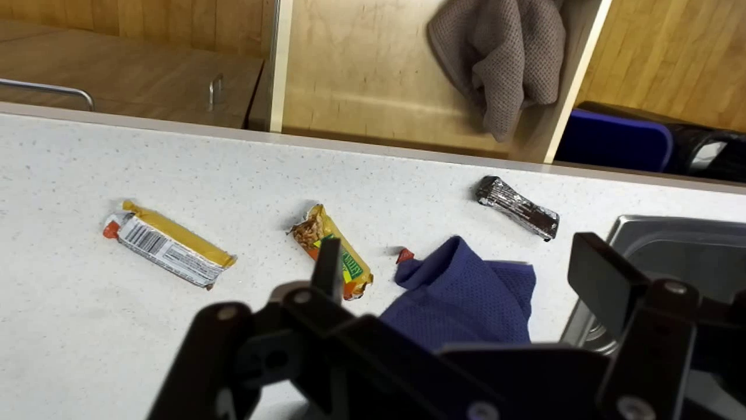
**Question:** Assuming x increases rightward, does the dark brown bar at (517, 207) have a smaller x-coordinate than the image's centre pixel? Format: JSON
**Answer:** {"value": "no"}

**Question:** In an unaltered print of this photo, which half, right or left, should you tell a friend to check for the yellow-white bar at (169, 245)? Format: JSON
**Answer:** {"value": "left"}

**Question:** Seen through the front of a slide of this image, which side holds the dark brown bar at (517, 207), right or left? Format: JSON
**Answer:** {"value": "right"}

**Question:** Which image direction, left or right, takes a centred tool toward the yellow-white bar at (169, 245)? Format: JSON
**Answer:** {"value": "left"}

